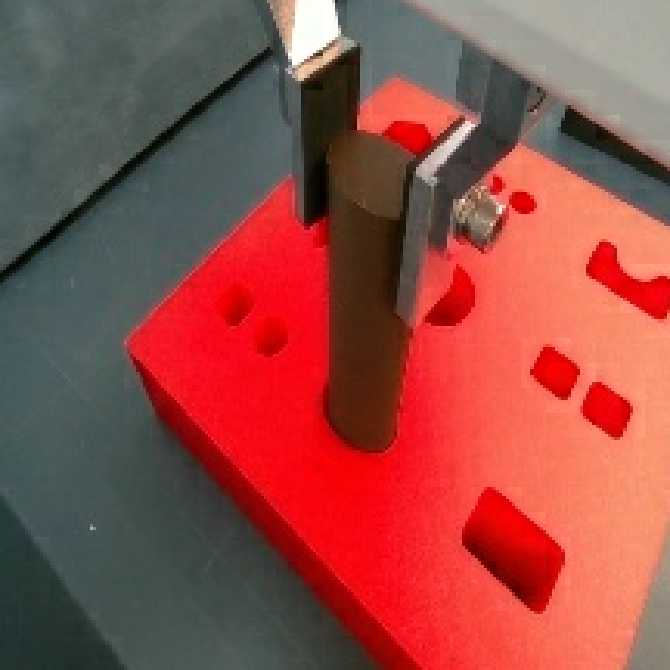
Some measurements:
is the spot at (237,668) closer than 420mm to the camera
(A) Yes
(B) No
(A) Yes
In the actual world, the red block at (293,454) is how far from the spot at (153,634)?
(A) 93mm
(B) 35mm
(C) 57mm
(A) 93mm
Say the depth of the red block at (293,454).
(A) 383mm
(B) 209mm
(B) 209mm
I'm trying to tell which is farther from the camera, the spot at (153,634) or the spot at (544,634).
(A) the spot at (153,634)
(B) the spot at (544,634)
(A) the spot at (153,634)
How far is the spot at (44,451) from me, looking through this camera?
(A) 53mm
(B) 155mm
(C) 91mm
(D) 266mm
(D) 266mm
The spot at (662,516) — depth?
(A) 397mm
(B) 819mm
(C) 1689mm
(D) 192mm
(D) 192mm
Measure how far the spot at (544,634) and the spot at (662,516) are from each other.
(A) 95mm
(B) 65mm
(B) 65mm
